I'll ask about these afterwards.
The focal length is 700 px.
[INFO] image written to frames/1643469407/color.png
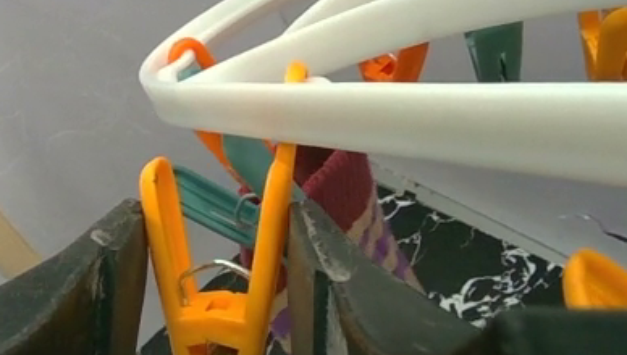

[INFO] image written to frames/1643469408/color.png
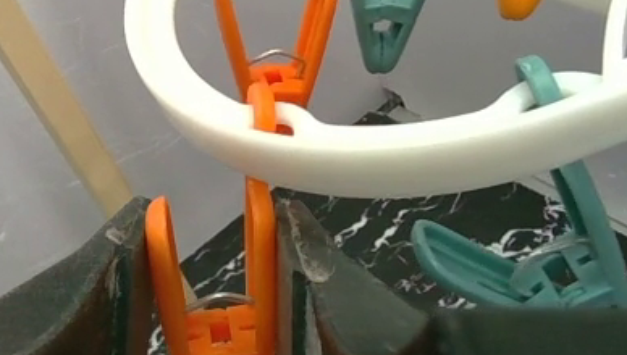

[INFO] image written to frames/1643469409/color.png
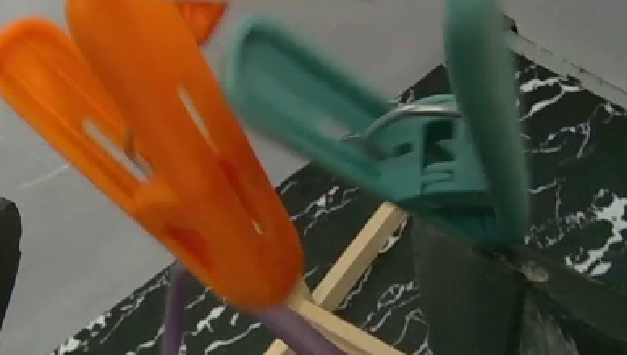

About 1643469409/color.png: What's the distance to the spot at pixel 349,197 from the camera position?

65.9 centimeters.

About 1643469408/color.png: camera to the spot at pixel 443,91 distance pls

75.6 centimeters.

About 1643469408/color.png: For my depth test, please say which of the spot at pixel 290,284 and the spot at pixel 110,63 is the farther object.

The spot at pixel 110,63.

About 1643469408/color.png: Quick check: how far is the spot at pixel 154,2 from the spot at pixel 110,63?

51.7 centimeters.

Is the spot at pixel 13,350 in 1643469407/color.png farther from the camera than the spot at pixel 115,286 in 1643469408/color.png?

No.

